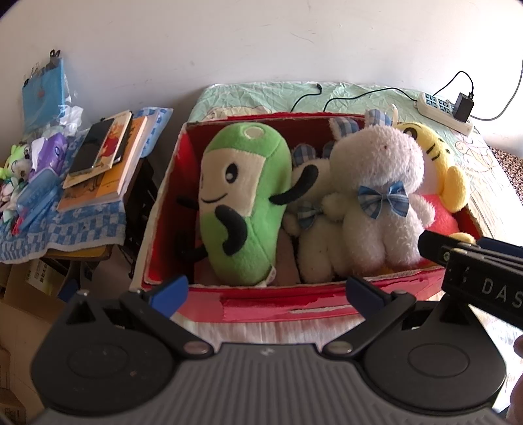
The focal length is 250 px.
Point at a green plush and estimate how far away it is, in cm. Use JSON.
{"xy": [244, 202], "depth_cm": 16.5}
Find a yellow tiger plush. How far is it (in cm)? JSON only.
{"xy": [435, 163], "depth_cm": 18.8}
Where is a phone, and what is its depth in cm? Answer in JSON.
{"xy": [93, 145], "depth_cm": 42.2}
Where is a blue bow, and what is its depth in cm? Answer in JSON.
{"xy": [378, 196], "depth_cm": 16.7}
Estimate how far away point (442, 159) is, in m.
0.18
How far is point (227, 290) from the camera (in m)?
0.15
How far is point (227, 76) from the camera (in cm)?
57.0
